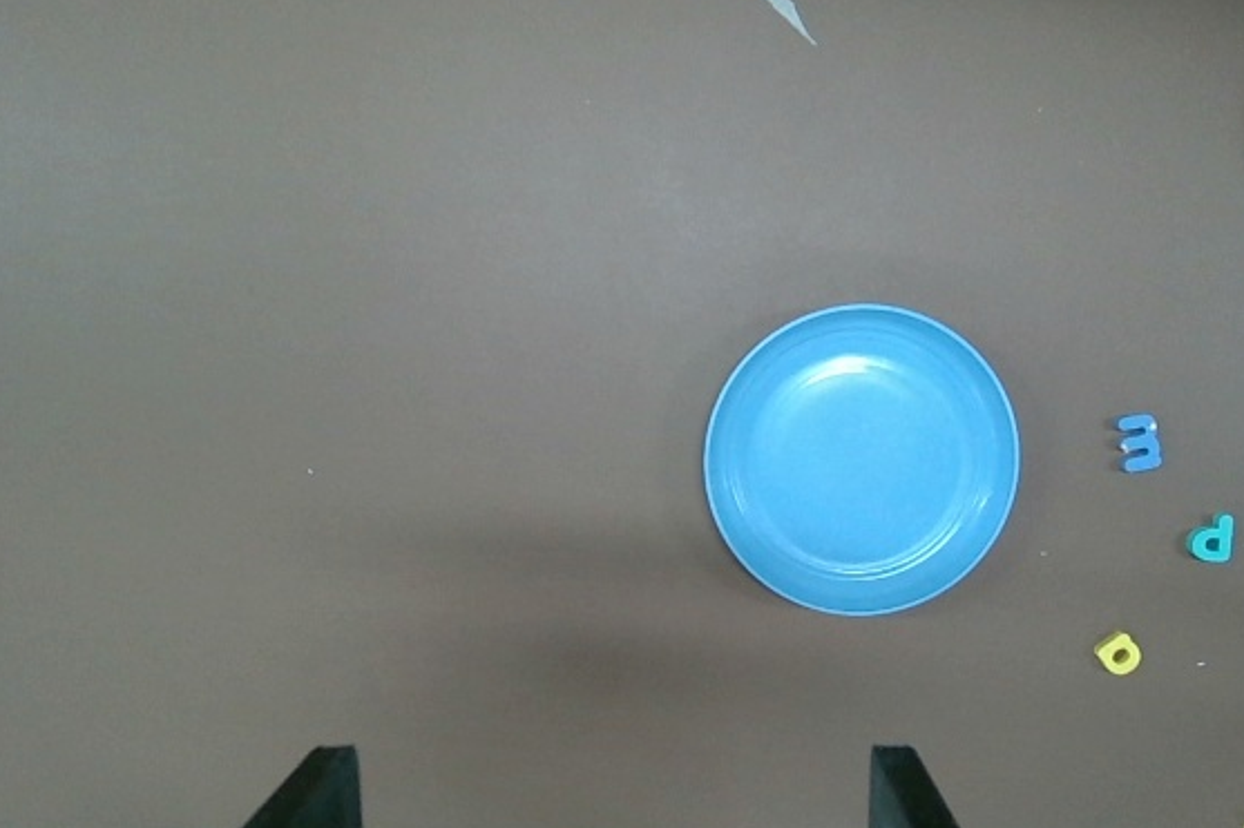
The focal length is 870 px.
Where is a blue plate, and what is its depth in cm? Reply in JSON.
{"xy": [860, 440], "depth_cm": 55.9}
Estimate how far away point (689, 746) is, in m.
0.587
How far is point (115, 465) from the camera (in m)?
0.576
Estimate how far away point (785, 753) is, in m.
0.586
